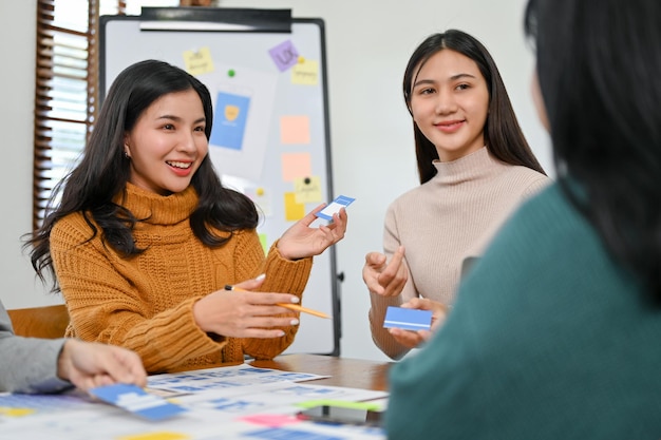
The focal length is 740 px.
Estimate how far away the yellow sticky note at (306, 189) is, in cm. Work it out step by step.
Edges: (308, 176), (308, 203)
Physical span ≈ 9.6 cm
Span in the image = 203 − 176 = 27 px
Distance from the camera = focal length × physical span ÷ span in the image = 740 × 9.6 ÷ 27 = 263.1 cm
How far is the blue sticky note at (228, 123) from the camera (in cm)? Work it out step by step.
Edges: (234, 93), (224, 148)
Physical span ≈ 19.6 cm
Span in the image = √((234 − 224)² + (148 − 93)²) = 56 px
Distance from the camera = focal length × physical span ÷ span in the image = 740 × 19.6 ÷ 56 = 259.0 cm
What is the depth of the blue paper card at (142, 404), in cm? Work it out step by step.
Edges: (89, 390), (184, 410)
Physical span ≈ 11.9 cm
Span in the image = √((184 − 89)² + (410 − 390)²) = 97 px
Distance from the camera = focal length × physical span ÷ span in the image = 740 × 11.9 ÷ 97 = 90.8 cm
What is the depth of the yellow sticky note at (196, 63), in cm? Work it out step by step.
Edges: (184, 64), (212, 58)
Physical span ≈ 9.7 cm
Span in the image = √((212 − 184)² + (64 − 58)²) = 29 px
Distance from the camera = focal length × physical span ÷ span in the image = 740 × 9.7 ÷ 29 = 247.5 cm
